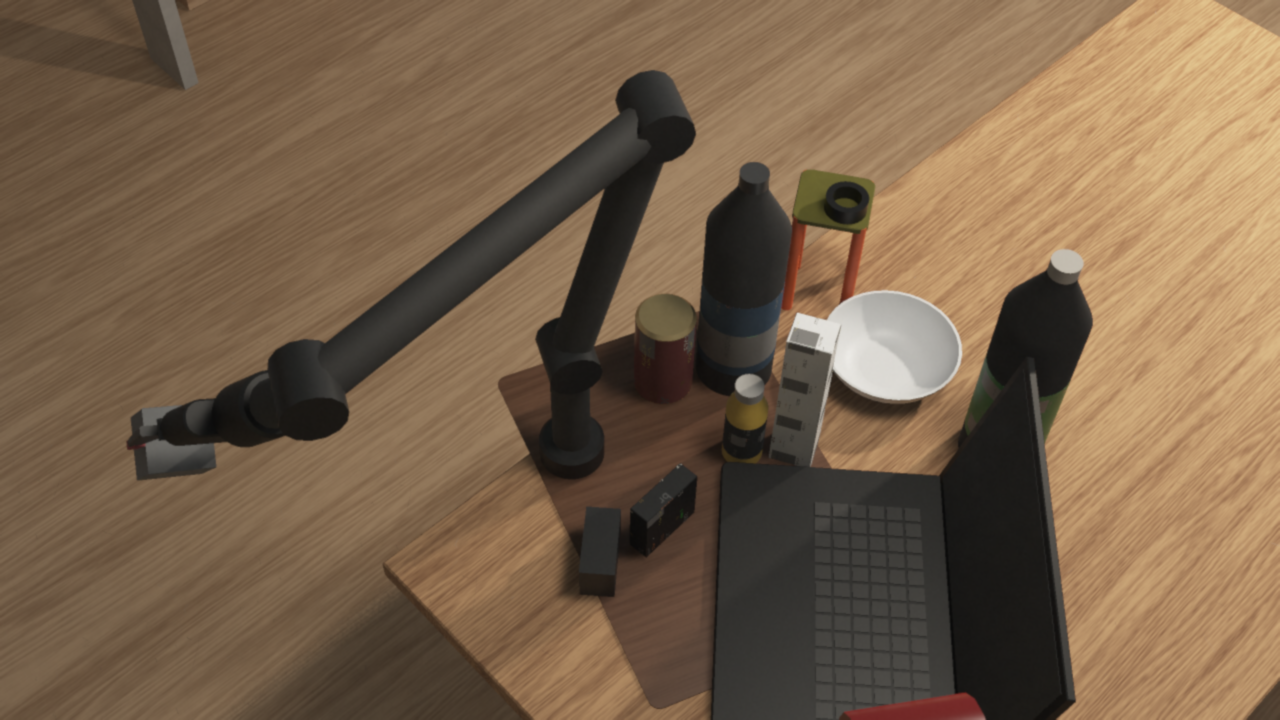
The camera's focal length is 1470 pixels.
straight-line distance the surface at (1186,318) to the bowl at (894,346) ... 1 foot
depth at the surface at (1186,318) ... 6 feet
the box at (662,510) camera depth ... 5 feet
farther from viewpoint the bowl at (894,346) vs the surface at (516,202) ... The bowl at (894,346)
the surface at (1207,78) camera distance ... 7 feet
the surface at (250,382)/the block at (600,551) farther from lens ... The block at (600,551)
